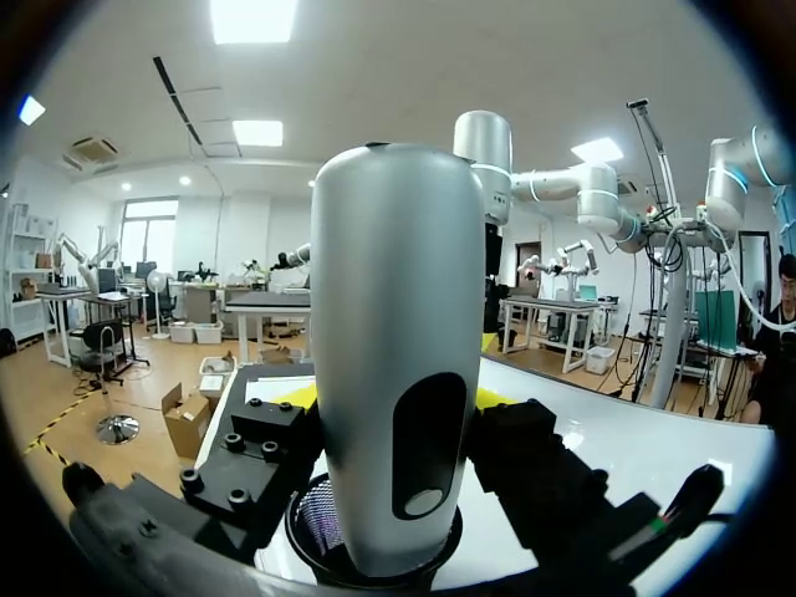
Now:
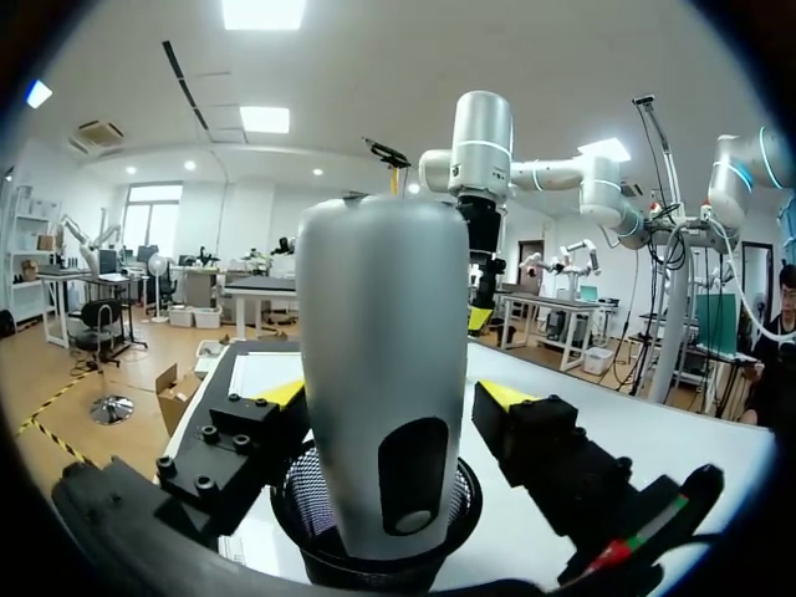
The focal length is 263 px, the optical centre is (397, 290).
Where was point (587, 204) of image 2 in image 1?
[585, 215]
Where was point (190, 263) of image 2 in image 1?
[189, 278]
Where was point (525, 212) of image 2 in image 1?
[521, 214]
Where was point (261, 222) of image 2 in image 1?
[259, 235]
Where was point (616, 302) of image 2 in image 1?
[615, 300]
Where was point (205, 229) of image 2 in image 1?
[203, 244]
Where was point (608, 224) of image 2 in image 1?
[606, 232]
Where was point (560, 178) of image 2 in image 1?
[557, 189]
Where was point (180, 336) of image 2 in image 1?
[183, 353]
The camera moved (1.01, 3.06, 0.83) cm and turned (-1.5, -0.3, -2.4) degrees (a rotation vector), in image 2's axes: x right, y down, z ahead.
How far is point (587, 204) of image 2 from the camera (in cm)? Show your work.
In image 1: (585, 215)
Lens distortion: too large to triangulate
Depth ≈ 51.2 cm
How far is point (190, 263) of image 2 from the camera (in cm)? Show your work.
In image 1: (189, 278)
Lens distortion: too large to triangulate
Depth ≈ 334.5 cm
